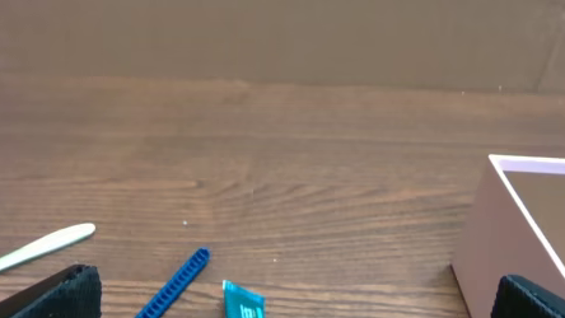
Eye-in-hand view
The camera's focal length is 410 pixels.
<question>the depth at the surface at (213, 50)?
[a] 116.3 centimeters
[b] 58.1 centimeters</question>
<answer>b</answer>
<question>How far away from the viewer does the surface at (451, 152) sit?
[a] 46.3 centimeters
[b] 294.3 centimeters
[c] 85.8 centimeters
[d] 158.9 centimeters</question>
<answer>a</answer>
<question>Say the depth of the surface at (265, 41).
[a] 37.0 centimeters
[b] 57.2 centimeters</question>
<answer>b</answer>
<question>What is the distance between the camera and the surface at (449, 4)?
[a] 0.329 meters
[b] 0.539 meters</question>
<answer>b</answer>
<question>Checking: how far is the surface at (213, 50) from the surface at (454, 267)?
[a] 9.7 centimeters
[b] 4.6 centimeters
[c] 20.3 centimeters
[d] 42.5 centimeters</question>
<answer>d</answer>
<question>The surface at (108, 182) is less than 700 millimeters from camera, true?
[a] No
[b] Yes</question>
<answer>b</answer>
